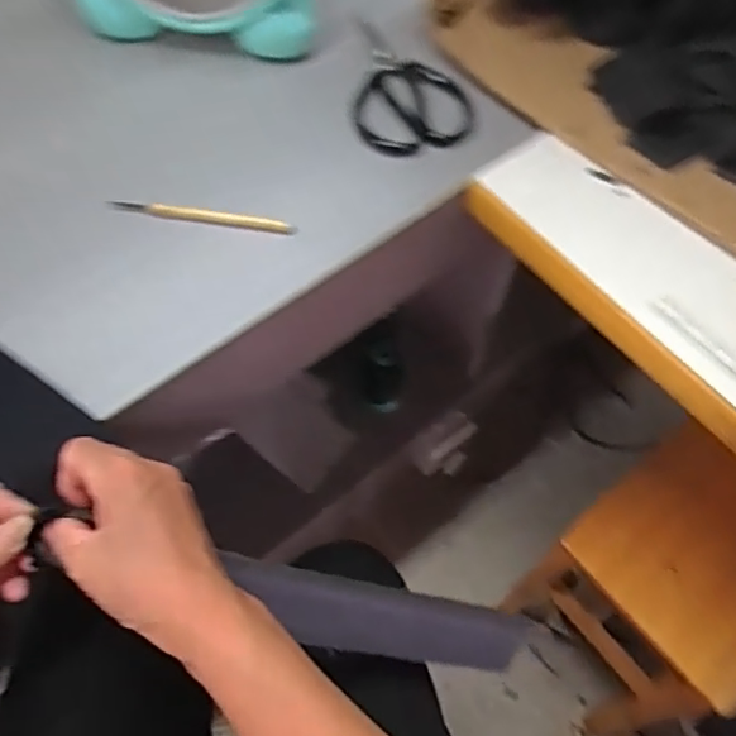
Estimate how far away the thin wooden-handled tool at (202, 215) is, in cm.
57.8
